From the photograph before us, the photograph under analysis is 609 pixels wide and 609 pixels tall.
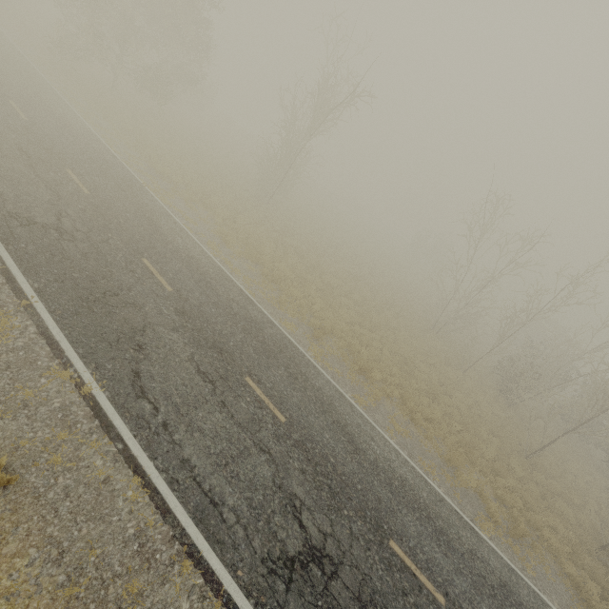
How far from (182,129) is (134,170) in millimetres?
15488

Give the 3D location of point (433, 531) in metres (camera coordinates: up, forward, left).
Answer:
(-6.81, 9.14, -3.87)

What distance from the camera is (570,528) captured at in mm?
14242

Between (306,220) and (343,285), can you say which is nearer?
(343,285)

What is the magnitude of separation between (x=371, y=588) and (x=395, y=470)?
3.84 m

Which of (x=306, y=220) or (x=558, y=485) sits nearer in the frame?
(x=558, y=485)

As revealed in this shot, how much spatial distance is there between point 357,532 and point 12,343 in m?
9.22

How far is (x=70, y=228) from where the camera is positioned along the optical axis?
1011 centimetres

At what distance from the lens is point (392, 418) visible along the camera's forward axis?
12875 millimetres

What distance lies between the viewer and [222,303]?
1179cm

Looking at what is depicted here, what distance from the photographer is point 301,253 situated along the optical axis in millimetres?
21953

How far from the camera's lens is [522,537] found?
1112cm

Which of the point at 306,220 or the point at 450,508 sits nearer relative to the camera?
the point at 450,508

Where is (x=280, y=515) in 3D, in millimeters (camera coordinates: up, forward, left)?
(-4802, 6938, 553)

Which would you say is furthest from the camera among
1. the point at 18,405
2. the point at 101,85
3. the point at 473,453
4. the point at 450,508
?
the point at 101,85

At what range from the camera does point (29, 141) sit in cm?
1262

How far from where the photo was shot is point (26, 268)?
8109mm

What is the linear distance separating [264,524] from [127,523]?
269 centimetres

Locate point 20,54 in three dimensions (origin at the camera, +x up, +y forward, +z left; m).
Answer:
(16.39, 19.98, 18.64)

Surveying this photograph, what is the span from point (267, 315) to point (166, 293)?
4.27 metres

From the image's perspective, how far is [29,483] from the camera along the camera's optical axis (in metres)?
5.19

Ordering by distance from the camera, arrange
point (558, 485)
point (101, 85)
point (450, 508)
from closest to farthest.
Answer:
1. point (450, 508)
2. point (558, 485)
3. point (101, 85)

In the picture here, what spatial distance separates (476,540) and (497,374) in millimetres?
18741
